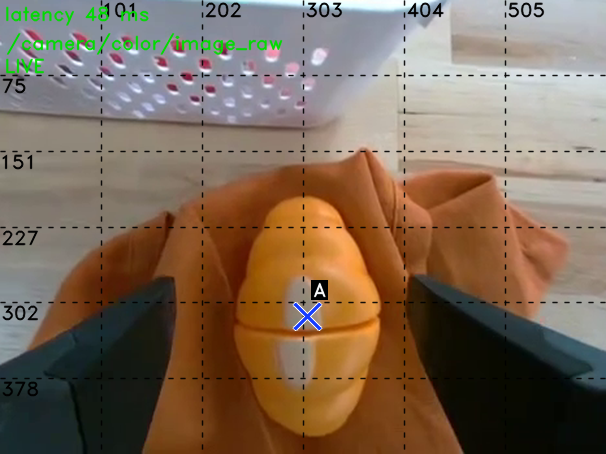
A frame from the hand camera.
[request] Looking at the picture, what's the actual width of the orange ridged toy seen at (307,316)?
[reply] 4.1 centimeters
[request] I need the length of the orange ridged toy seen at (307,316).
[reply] 6.5 centimeters
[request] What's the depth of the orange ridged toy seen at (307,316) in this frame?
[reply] 11.3 centimeters
